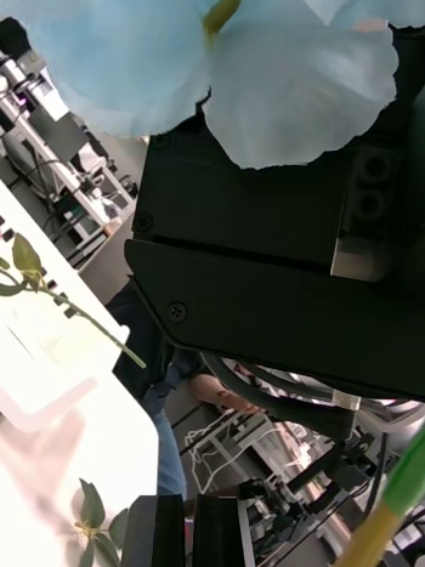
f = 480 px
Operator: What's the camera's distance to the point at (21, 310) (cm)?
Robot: About 71.0cm.
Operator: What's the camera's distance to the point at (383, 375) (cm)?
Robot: About 8.6cm.
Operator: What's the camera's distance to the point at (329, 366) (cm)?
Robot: About 8.8cm.
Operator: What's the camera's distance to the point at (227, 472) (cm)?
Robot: About 395.3cm.
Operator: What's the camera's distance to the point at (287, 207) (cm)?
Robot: About 9.0cm.
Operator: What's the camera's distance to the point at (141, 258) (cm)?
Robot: About 9.3cm.
